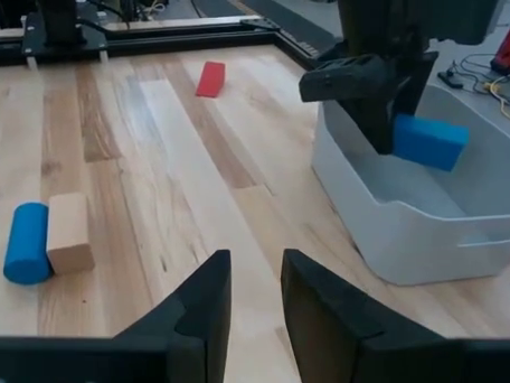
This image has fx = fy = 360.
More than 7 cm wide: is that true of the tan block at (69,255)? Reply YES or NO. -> NO
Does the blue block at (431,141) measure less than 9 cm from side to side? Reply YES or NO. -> YES
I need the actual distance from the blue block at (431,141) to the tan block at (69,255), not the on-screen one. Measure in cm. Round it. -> 31 cm
